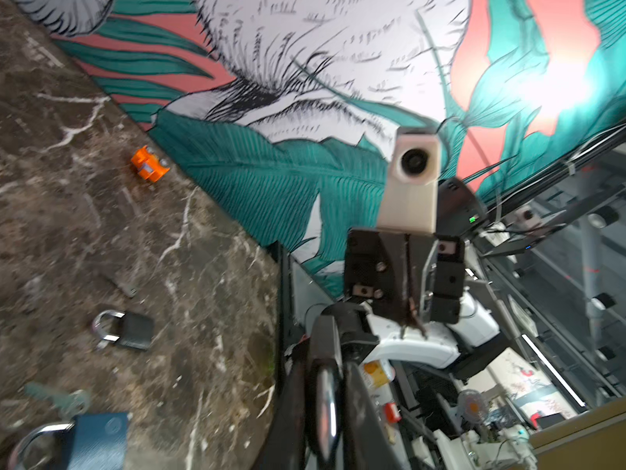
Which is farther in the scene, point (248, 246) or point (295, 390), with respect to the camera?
point (248, 246)

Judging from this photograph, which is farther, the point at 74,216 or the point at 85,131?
the point at 85,131

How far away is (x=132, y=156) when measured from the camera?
398 millimetres

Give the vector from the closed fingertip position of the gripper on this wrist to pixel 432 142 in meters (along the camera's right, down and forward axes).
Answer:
(0.083, -0.110, 0.088)

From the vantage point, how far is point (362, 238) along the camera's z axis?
0.720 feet

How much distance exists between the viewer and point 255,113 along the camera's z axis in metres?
0.527

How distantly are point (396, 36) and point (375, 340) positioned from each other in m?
0.504

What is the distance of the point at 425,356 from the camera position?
17.04 inches

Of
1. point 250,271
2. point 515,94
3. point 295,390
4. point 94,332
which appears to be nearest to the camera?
point 295,390

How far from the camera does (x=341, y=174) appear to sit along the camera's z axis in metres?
0.612

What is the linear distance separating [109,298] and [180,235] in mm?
143

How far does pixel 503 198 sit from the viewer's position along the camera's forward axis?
26.80 inches

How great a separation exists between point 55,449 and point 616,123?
3.559ft

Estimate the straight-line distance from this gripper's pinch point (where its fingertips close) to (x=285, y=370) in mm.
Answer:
364

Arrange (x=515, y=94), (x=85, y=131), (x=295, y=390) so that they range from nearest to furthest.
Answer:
(x=295, y=390), (x=85, y=131), (x=515, y=94)

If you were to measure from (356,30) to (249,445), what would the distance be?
0.615 meters

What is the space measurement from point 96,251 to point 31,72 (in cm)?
23.5

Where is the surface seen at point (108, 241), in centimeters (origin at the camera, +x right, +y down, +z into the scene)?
(-22.2, 0.6, 29.7)

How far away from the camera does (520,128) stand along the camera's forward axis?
23.31 inches

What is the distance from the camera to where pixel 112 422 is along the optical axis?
0.209m

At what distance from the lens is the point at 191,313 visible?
343 mm

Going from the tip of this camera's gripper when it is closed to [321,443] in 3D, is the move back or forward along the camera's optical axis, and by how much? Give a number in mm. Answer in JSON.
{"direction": "back", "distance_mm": 31}

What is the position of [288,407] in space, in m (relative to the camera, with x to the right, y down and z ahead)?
(-0.007, 0.044, 0.074)

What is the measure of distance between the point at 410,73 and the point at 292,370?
578 millimetres

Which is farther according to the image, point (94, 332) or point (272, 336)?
point (272, 336)

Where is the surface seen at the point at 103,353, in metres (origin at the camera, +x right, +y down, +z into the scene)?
(-0.182, 0.096, 0.239)

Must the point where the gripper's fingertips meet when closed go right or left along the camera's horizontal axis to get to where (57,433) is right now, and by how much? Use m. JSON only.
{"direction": "left", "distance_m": 0.178}
